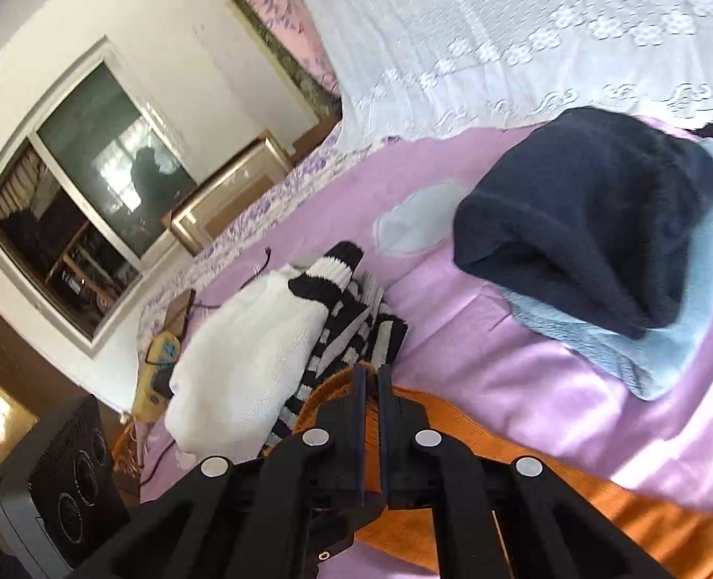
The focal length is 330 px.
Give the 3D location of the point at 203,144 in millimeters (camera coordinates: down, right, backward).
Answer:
(-658, -705, -1246)

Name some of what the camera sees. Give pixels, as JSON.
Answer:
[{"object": "window", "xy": [84, 212]}]

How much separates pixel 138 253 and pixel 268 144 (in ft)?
3.054

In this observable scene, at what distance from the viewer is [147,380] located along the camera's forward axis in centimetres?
47.6

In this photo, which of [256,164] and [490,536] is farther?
[256,164]

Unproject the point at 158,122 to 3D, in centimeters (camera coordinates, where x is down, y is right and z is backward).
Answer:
(-75.7, -91.1, -112.0)

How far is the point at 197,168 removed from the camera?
1298mm

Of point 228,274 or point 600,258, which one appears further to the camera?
point 228,274

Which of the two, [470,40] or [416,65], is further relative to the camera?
[416,65]

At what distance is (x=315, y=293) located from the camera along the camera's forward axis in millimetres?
298

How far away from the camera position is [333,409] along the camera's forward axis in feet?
0.313

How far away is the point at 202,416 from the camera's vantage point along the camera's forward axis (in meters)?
0.271

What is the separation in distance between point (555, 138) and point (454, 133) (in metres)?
0.387

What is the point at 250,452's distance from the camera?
238 mm

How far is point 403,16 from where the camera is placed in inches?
17.95

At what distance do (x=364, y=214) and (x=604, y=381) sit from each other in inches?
16.07

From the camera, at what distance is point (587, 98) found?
1.063 ft

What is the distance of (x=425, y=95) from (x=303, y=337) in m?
0.556
